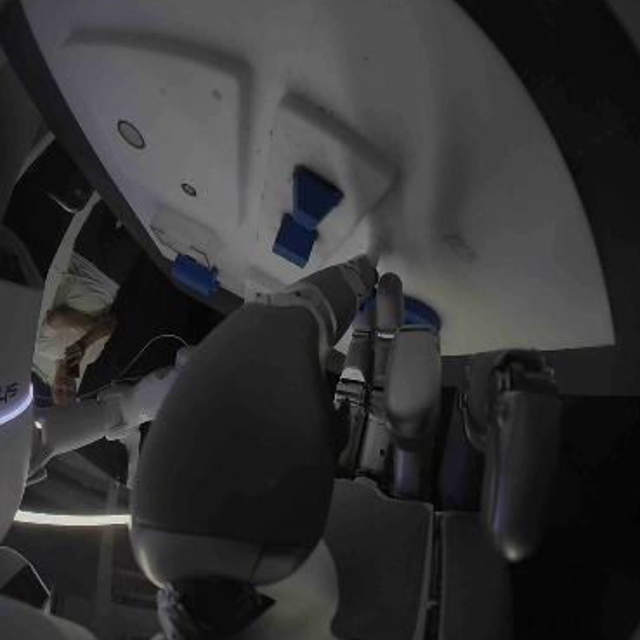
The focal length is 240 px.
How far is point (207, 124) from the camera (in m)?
0.09
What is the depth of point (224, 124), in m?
0.09
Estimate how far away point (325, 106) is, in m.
0.08
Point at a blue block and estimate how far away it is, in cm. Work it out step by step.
Pixel: (314, 198)
Endpoints: (294, 219), (321, 179)
Apparent size = sqrt((321 - 294)^2 + (219 - 179)^2) = 48 px
Physical size: about 2.0 cm
Depth = focal length * physical size / apparent size = 240 * 2.0 / 48 = 10.0 cm
